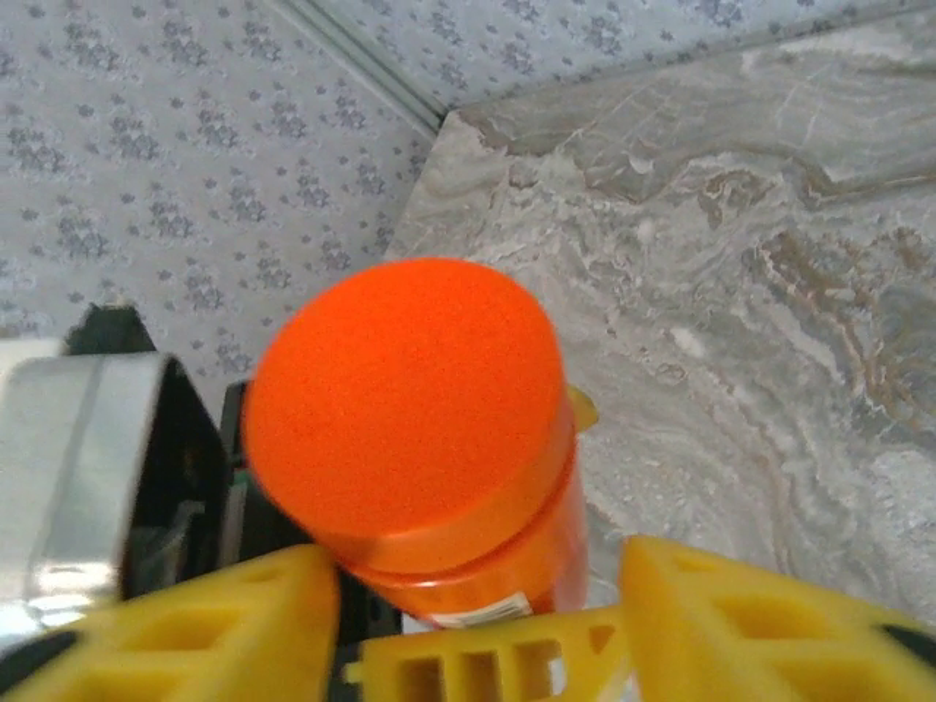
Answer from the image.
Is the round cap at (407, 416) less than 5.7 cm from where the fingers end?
Yes
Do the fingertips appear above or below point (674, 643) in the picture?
Above
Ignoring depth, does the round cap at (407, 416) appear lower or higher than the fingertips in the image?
Higher
